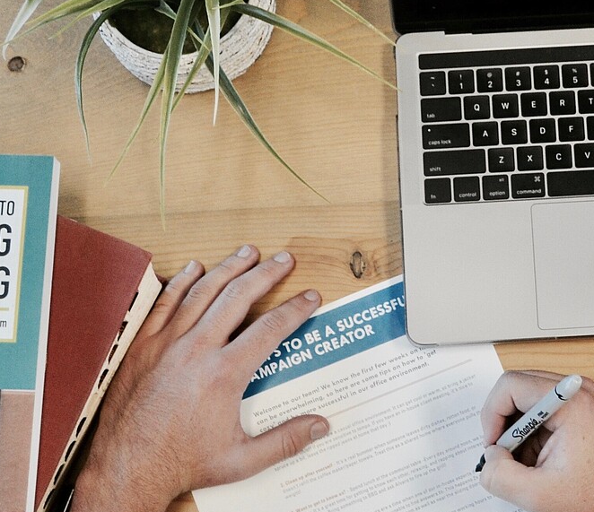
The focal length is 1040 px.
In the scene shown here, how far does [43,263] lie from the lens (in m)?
0.89

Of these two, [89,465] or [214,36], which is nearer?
[214,36]

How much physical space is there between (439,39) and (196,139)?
24 centimetres

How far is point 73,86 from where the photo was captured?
0.98 metres

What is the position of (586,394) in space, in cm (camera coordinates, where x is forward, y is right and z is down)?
(85, 24, 11)

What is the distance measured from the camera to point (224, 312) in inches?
36.5

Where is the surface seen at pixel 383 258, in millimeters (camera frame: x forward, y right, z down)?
(932, 78, 2)

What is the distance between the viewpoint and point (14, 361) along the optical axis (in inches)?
34.9

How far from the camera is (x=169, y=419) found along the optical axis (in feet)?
2.99

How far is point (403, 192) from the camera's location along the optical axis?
35.2 inches

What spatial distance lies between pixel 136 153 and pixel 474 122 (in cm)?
31

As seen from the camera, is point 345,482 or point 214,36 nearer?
point 214,36

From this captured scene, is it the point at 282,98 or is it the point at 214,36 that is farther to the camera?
the point at 282,98

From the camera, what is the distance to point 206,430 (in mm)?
903

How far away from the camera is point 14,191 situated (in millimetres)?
895

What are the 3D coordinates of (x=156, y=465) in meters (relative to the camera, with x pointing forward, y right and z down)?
(0.90, -0.12, 0.17)

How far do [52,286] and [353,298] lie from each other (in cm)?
26

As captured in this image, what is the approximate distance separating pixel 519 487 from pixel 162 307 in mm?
349

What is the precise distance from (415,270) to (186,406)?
0.75ft

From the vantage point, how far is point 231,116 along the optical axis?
37.7 inches

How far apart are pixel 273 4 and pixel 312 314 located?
275 millimetres
